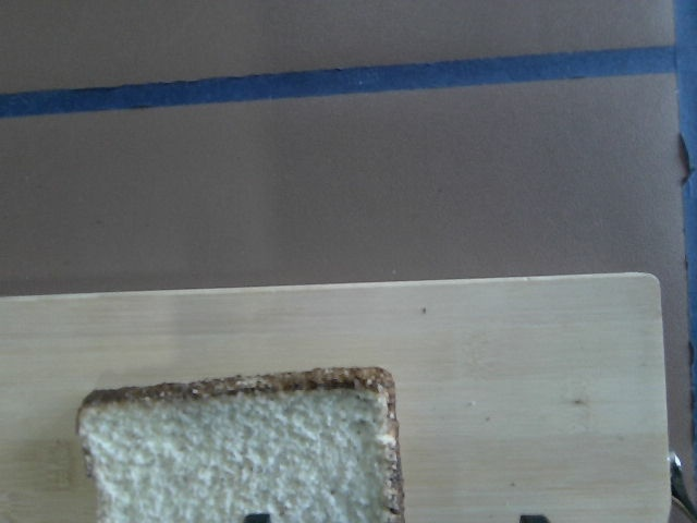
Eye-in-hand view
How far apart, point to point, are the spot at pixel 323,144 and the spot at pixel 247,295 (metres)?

Roughly 0.066 metres

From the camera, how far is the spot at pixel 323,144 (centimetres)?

Roughly 19.8 centimetres

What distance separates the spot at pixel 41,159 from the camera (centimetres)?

Roughly 20.6 centimetres

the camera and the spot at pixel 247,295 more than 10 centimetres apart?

Yes

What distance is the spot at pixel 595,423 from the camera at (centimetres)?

Roughly 17.5 centimetres

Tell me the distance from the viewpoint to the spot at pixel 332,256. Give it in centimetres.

Roughly 19.6 centimetres

